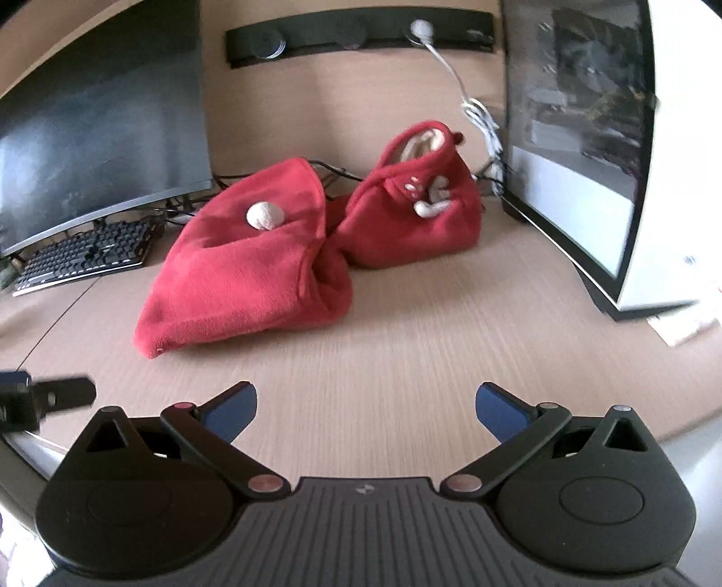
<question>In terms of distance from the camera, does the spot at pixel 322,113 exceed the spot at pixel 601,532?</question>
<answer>Yes.</answer>
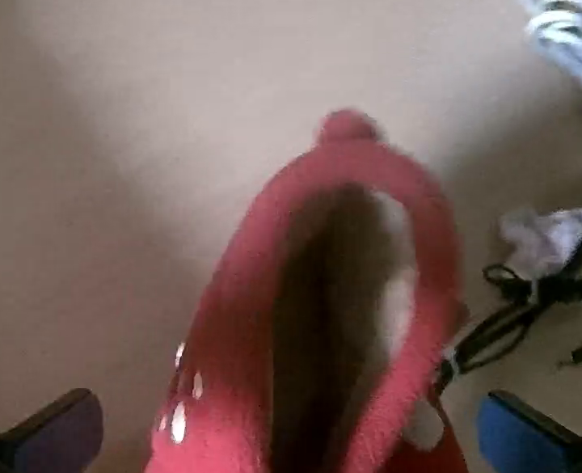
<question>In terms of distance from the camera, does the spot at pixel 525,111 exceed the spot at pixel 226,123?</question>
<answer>Yes.</answer>
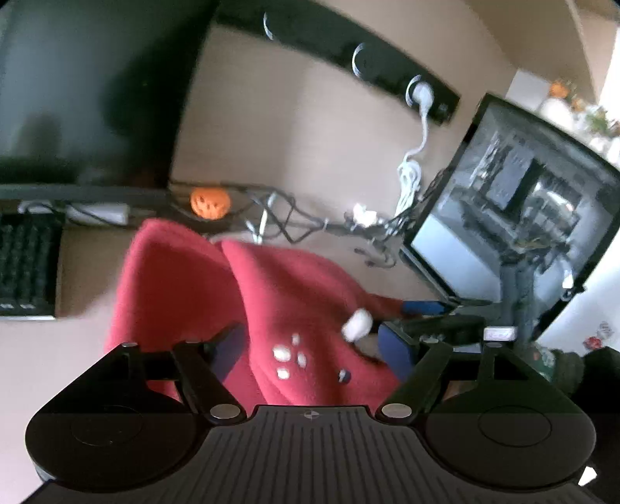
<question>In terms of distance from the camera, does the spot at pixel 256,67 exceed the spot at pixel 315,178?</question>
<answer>No.</answer>
